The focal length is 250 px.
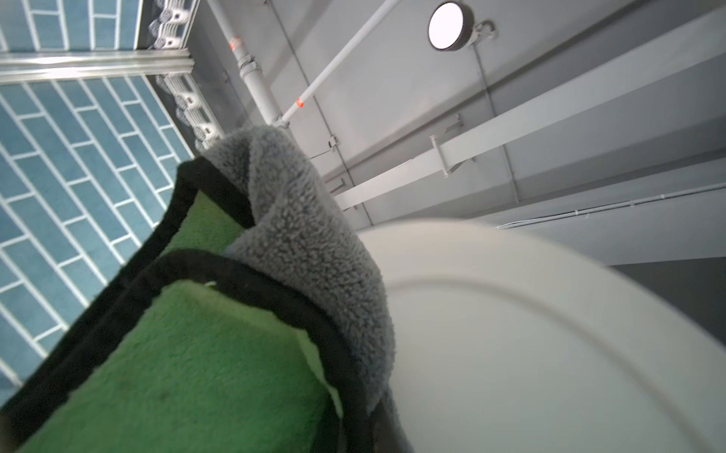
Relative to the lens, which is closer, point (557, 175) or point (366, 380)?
point (366, 380)

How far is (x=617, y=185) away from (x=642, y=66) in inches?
22.99

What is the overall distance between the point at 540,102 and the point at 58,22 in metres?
1.79

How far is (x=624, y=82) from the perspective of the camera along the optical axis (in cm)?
115.5

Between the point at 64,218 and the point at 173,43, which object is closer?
the point at 64,218

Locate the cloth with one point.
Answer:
[188,353]

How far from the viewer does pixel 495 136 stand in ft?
5.06

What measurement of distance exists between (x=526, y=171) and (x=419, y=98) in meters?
0.92

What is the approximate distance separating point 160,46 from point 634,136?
2176 millimetres

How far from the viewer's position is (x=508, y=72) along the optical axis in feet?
5.35

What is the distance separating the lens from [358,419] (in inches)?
2.47

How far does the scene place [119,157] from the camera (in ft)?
1.78

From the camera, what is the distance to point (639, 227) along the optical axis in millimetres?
1309

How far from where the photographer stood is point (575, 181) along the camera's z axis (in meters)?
1.65

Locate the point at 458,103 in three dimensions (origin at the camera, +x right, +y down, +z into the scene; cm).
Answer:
(74.3, -93.2, 182.4)

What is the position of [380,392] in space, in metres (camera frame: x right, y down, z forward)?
(0.007, 0.039, 0.069)

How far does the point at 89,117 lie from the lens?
0.51 m

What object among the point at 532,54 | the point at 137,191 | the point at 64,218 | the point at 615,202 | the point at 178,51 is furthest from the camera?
the point at 532,54
